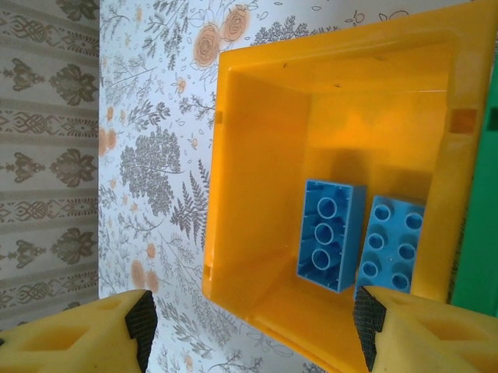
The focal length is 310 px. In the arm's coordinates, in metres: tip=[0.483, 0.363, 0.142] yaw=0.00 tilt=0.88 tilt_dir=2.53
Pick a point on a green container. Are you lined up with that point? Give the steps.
Green container: pixel (476, 285)
Going straight down, the gripper lands at: (380, 253)
Error right in the picture ≈ 0.050 m
Error up in the picture ≈ 0.006 m, ignoring height (the point only appears below the landing spot because of the viewpoint)
Picture right, in the arm's axes = (cos(yaw), sin(yaw)) = (cos(0.00), sin(0.00)) = (1.000, 0.000)
Picture up, in the arm's axes = (-sin(yaw), cos(yaw)) = (0.000, 1.000)
Move = error right × picture right + error up × picture up = 0.050 × (1.000, 0.000) + 0.006 × (0.000, 1.000) = (0.050, 0.006) m
New position = tip + move = (0.483, 0.363) + (0.050, 0.006) = (0.533, 0.369) m
Distance to move = √(0.050² + 0.006²) = 0.050 m
Lined up (within 0.02 m)? 0.050 ≥ 0.02, so no
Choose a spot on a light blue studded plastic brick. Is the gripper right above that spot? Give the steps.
Light blue studded plastic brick: pixel (394, 223)
Going straight down, the gripper lands at: (380, 253)
Error right in the picture ≈ 0.007 m
Error up in the picture ≈ 0.017 m
Picture right, in the arm's axes = (cos(yaw), sin(yaw)) = (cos(0.00), sin(0.00)) = (1.000, 0.000)
Picture up, in the arm's axes = (-sin(yaw), cos(yaw)) = (0.000, 1.000)
Move = error right × picture right + error up × picture up = 0.007 × (1.000, 0.000) + 0.017 × (0.000, 1.000) = (0.007, 0.017) m
New position = tip + move = (0.483, 0.363) + (0.007, 0.017) = (0.490, 0.380) m
Distance to move = √(0.007² + 0.017²) = 0.018 m
Lined up (within 0.02 m)? 0.018 < 0.02, so yes
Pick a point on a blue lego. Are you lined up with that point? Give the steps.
Blue lego: pixel (334, 206)
Going straight down, the gripper lands at: (380, 253)
Error right in the picture ≈ -0.027 m
Error up in the picture ≈ 0.025 m
Picture right, in the arm's axes = (cos(yaw), sin(yaw)) = (cos(0.00), sin(0.00)) = (1.000, 0.000)
Picture up, in the arm's axes = (-sin(yaw), cos(yaw)) = (0.000, 1.000)
Move = error right × picture right + error up × picture up = -0.027 × (1.000, 0.000) + 0.025 × (0.000, 1.000) = (-0.027, 0.025) m
New position = tip + move = (0.483, 0.363) + (-0.027, 0.025) = (0.456, 0.388) m
Distance to move = √((-0.027)² + 0.025²) = 0.037 m
Lined up (within 0.02 m)? 0.037 ≥ 0.02, so no
